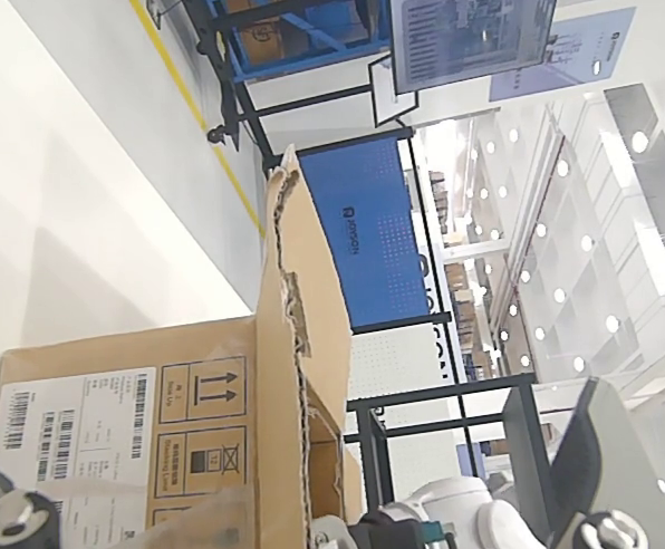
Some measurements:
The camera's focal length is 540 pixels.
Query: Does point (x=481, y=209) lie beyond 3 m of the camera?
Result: yes
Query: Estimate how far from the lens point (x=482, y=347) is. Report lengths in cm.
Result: approx. 555.9 cm
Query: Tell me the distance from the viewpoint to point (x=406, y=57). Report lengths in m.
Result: approx. 2.928 m
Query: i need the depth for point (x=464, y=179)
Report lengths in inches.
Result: approx. 219.8 in
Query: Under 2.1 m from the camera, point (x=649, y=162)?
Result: no
